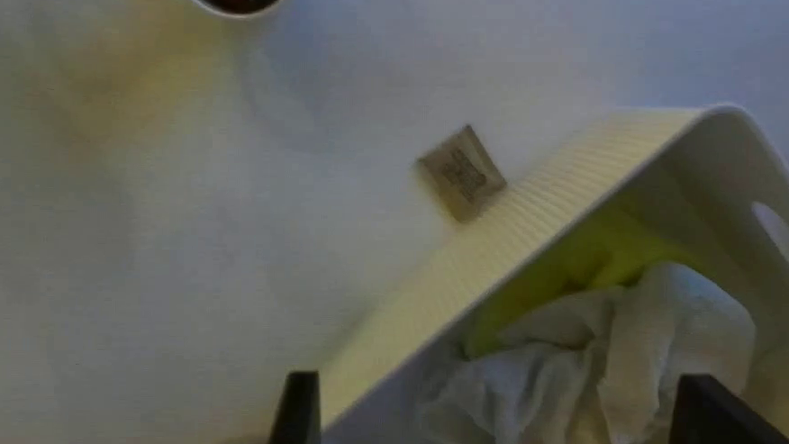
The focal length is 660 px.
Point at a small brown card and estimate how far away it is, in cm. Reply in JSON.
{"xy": [457, 163], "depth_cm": 52.8}
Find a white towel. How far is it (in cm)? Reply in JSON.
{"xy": [537, 413], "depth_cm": 54.0}
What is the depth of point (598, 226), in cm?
52.1
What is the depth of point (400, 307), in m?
0.514
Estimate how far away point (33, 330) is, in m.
0.564
